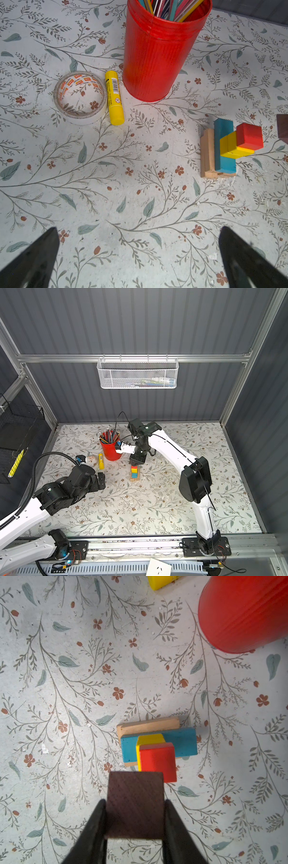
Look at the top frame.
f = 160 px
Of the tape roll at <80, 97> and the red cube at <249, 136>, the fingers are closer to the red cube.
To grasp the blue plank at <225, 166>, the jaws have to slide right.
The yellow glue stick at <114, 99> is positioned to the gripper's left.
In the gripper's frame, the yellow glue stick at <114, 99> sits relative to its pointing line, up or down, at 2.4 cm up.
